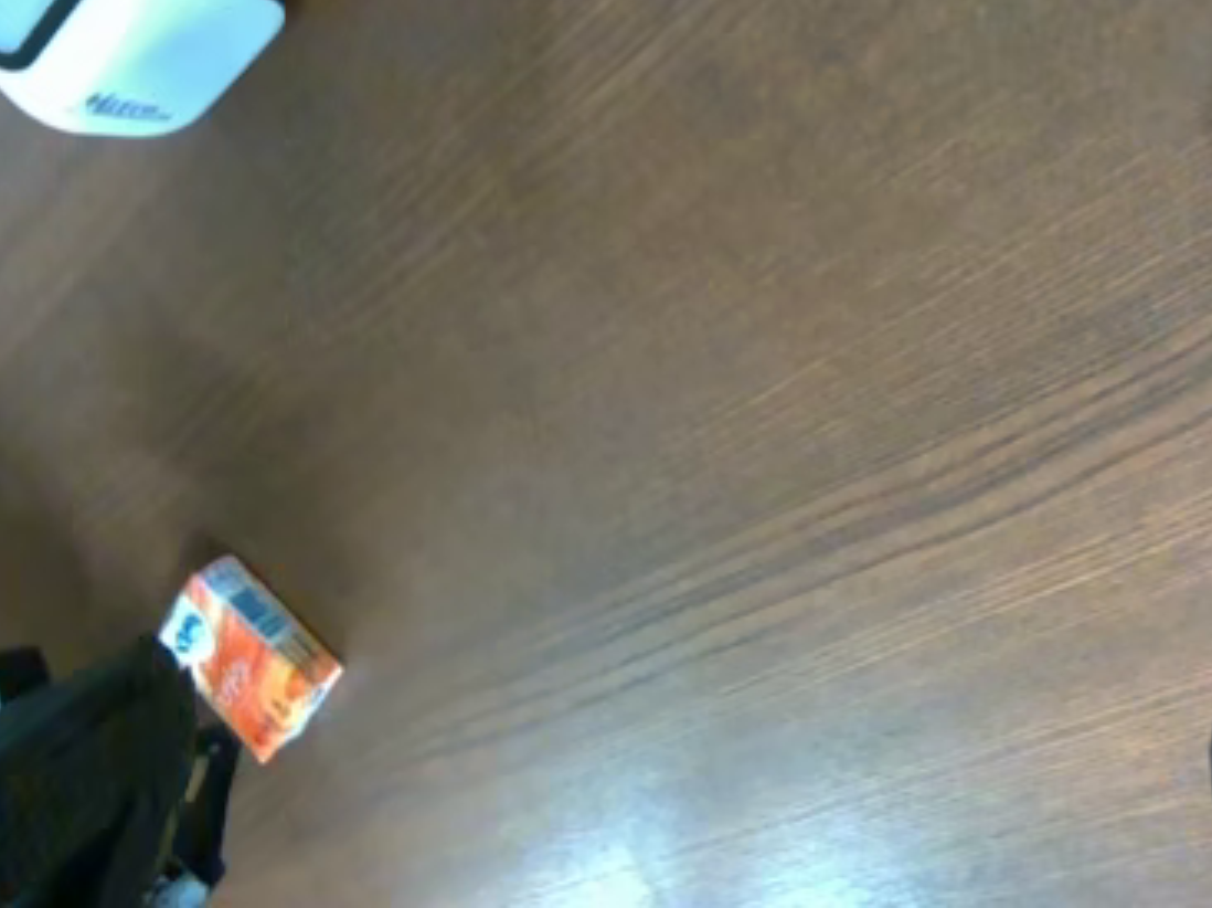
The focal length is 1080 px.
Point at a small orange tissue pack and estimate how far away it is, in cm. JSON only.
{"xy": [263, 664], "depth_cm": 45.7}
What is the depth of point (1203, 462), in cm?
29.9
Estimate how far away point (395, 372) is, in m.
0.41
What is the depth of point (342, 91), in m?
0.39
